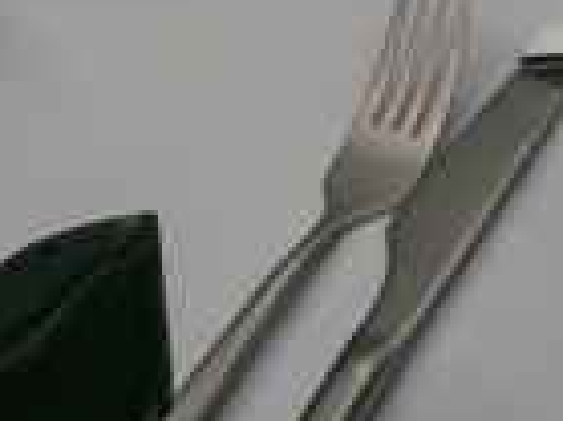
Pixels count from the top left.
Work out which of the spot at (x=119, y=418) and the fork seen at (x=338, y=180) is closer to the camera. -> spot at (x=119, y=418)
From this vantage point, how far off is the spot at (x=236, y=228)? Answer in centimetres. Digits only. -> 21.2
In this picture, how far from the camera is the spot at (x=216, y=74)? Answer in centimetres. Digits only. -> 25.1
